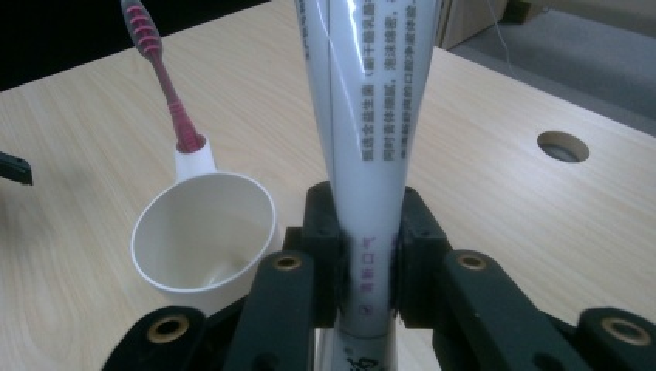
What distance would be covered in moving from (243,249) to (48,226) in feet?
0.64

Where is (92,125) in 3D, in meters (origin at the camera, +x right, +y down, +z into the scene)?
(-0.275, -0.069, 0.391)

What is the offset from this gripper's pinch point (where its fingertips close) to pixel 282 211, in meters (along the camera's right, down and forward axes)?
(-0.050, 0.017, 0.192)

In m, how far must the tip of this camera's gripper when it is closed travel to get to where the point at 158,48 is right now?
0.13

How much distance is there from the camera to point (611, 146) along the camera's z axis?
352 mm

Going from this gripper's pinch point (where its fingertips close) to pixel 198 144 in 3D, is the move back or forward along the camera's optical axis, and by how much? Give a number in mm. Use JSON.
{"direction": "forward", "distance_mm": 108}

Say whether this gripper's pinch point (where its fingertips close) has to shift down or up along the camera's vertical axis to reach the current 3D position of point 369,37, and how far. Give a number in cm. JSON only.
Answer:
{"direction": "up", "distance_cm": 3.4}

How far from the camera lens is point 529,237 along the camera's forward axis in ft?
0.92

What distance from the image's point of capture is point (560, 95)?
1553 millimetres

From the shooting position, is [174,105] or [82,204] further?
[82,204]

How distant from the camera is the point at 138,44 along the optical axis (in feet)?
0.54

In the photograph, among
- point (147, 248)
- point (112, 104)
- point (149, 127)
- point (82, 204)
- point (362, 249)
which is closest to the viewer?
point (362, 249)

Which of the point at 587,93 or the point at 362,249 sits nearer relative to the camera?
the point at 362,249

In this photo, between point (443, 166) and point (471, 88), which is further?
point (471, 88)

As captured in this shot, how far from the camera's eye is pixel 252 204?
0.693 feet

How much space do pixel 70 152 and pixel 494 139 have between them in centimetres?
45.9

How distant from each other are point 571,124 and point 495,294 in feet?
1.34

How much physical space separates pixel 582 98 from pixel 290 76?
1652 millimetres

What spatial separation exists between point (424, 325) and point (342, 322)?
2.1 cm

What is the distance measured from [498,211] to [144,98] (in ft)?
1.40

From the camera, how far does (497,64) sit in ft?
5.71

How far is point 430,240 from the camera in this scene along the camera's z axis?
73mm

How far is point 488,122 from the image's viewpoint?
380mm

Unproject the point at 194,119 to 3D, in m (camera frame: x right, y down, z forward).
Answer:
(-0.156, -0.077, 0.393)

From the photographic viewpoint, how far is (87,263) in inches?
10.80

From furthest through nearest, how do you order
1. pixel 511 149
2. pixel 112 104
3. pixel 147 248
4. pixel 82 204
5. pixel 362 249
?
1. pixel 112 104
2. pixel 511 149
3. pixel 82 204
4. pixel 147 248
5. pixel 362 249

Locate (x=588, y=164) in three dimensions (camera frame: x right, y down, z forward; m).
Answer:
(0.262, -0.021, 0.334)
